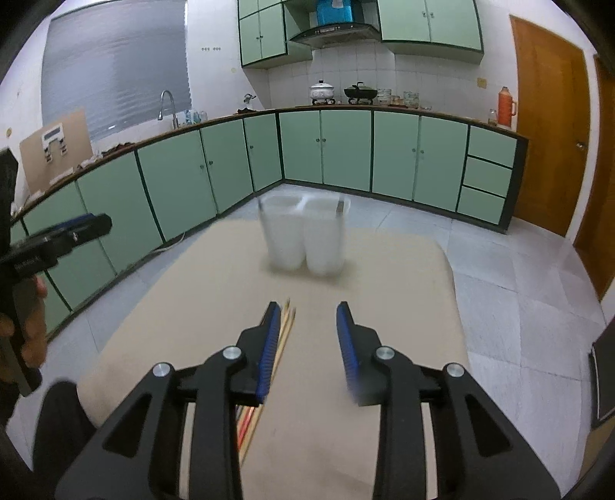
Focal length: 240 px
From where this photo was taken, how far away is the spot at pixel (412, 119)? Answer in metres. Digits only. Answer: 1.383
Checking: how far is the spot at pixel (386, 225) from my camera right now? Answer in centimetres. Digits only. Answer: 156.3
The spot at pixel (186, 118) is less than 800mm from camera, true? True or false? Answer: false
